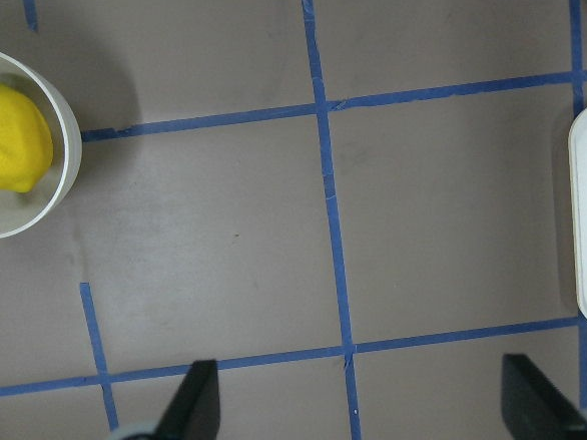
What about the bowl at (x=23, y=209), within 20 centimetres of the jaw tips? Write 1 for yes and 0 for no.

0

